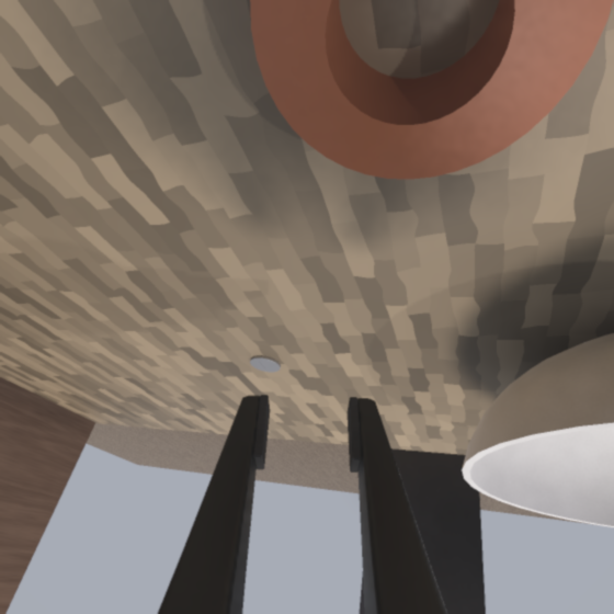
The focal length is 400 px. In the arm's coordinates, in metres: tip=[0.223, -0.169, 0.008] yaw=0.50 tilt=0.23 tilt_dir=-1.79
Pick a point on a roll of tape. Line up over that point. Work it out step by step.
Roll of tape: pixel (430, 106)
Spot straight below the gripper: (334, 262)
Error right in the image: about 0.018 m
Error up in the image: about 0.072 m
Image right, in the arm's axes = (cos(yaw), sin(yaw)) = (cos(0.50), sin(0.50)) = (0.878, 0.479)
Image up, in the arm's axes = (-sin(yaw), cos(yaw)) = (-0.479, 0.878)
Move = error right * image right + error up * image up = 0.018 * (0.878, 0.479) + 0.072 * (-0.479, 0.878) = (-0.019, 0.072) m
Target = tip + move = (0.223, -0.169) + (-0.019, 0.072) = (0.204, -0.097) m
Length of the move = sqrt((-0.019)^2 + 0.072^2) = 0.074 m
Lined up already (within 0.02 m)? 0.074 >= 0.02, so no
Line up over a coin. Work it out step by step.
Coin: pixel (264, 363)
Spot straight below the gripper: (334, 262)
Error right in the image: about -0.036 m
Error up in the image: about -0.100 m
Image right, in the arm's axes = (cos(yaw), sin(yaw)) = (cos(0.50), sin(0.50)) = (0.878, 0.479)
Image up, in the arm's axes = (-sin(yaw), cos(yaw)) = (-0.479, 0.878)
Move = error right * image right + error up * image up = -0.036 * (0.878, 0.479) + (-0.100) * (-0.479, 0.878) = (0.016, -0.105) m
Target = tip + move = (0.223, -0.169) + (0.016, -0.105) = (0.239, -0.274) m
Length of the move = sqrt(0.016^2 + (-0.105)^2) = 0.106 m
Lined up already (within 0.02 m)? 0.106 >= 0.02, so no
